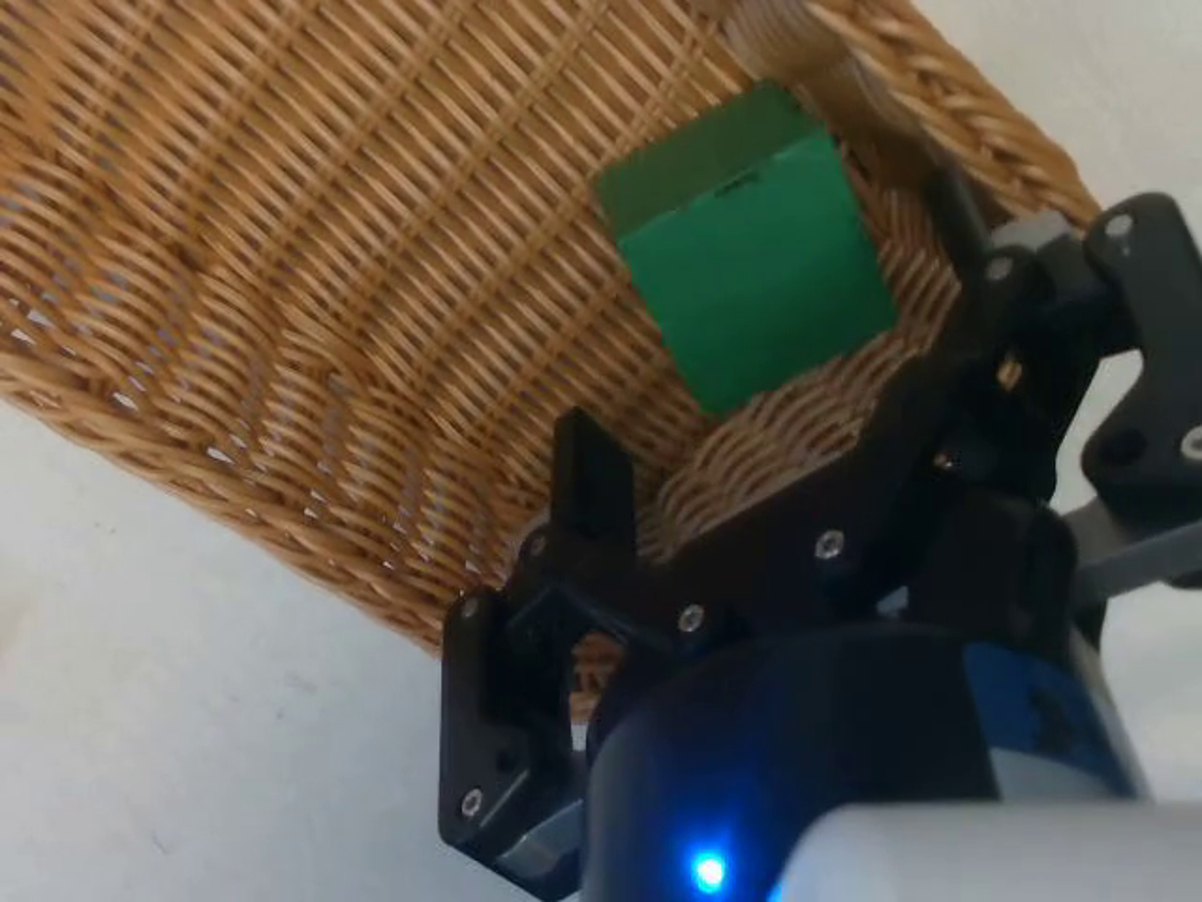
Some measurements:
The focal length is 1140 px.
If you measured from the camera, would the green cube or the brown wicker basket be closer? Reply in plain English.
Of the green cube and the brown wicker basket, the camera is closer to the green cube.
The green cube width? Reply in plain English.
The width across the green cube works out to 48 millimetres.
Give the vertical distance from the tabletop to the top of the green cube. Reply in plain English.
The top of the green cube is 69 millimetres above the tabletop.
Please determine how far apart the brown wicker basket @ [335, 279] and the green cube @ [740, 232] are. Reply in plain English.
The actual distance between the brown wicker basket @ [335, 279] and the green cube @ [740, 232] is close to 115 millimetres.
